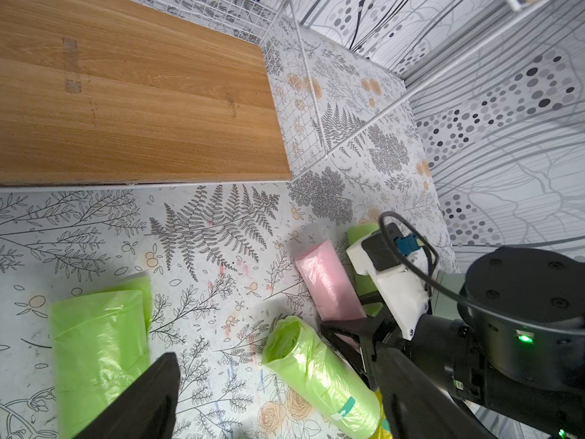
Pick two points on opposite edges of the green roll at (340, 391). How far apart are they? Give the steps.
Physical size ≈ 14.6 cm
Endpoints: (272, 333), (378, 423)
Size in the image = √((378 − 272)² + (423 − 333)²) = 139 px
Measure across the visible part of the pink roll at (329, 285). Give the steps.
Physical size ≈ 4.9 cm
Endpoints: (310, 295), (347, 277)
Size in the image = √((347 − 310)² + (295 − 277)²) = 41 px
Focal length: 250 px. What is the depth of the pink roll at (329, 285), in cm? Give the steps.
Distance from the camera = focal length × physical size ÷ size in the image = 250 × 4.9 ÷ 41 = 29.9 cm
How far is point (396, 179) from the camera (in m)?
0.511
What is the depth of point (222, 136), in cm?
28.5
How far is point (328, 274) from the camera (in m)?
0.291
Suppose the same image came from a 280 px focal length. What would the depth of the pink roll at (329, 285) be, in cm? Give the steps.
Distance from the camera = focal length × physical size ÷ size in the image = 280 × 4.9 ÷ 41 = 33.5 cm
